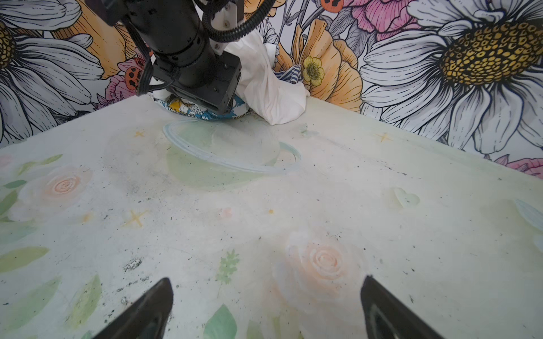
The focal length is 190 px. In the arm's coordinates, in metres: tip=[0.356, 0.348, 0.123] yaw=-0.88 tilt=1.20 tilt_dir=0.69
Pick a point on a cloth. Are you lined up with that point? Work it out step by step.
Cloth: pixel (276, 98)
Going straight down, the gripper lands at: (265, 322)
Offset right in the image ≈ 0.026 m
Offset up in the image ≈ 0.359 m
Image right, in the arm's axes = (cos(yaw), sin(yaw)) = (cos(-0.88), sin(-0.88)) = (0.637, -0.771)
Image up, in the arm's axes = (-sin(yaw), cos(yaw)) = (0.771, 0.637)
Move = offset right · image right + offset up · image up = 0.026 · (0.637, -0.771) + 0.359 · (0.771, 0.637) = (0.293, 0.209) m
New position = tip + move = (0.356, 0.348) + (0.293, 0.209) = (0.649, 0.557) m
Length of the move = √(0.293² + 0.209²) = 0.360 m
Lined up (within 0.02 m)? 0.360 ≥ 0.02, so no
